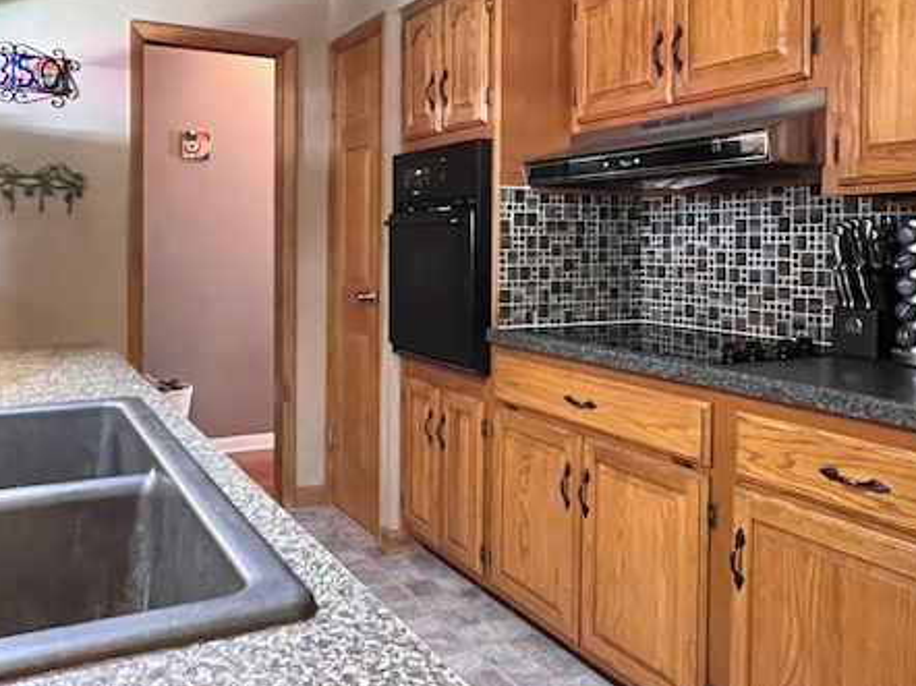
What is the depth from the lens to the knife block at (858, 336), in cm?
186.9
